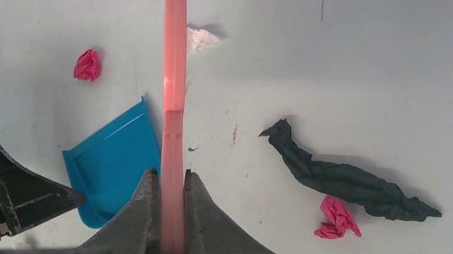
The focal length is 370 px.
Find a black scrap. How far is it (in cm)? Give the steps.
Location: (341, 179)
Opposite edges: (261, 132), (410, 220)
Apparent size = √((410 − 261)² + (220 − 132)²) = 173 px
Physical size ≈ 13.4 cm
Depth = focal length × physical size ÷ apparent size = 370 × 13.4 ÷ 173 = 28.7 cm
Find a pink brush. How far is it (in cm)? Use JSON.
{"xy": [175, 44], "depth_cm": 14.9}
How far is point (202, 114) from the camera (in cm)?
37.4
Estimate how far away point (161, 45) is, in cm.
41.0
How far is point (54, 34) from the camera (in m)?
0.496
